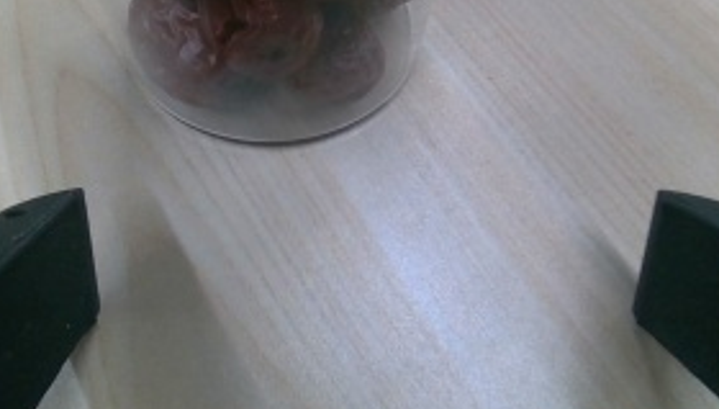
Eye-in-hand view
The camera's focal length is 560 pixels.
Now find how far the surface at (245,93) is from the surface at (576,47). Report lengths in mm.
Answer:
74mm
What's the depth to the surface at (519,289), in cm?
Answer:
10.1cm
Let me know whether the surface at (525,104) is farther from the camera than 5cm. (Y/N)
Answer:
Y
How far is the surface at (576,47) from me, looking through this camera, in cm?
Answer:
12.5cm
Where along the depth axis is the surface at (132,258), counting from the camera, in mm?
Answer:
98mm
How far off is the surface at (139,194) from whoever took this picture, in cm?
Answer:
10.3cm
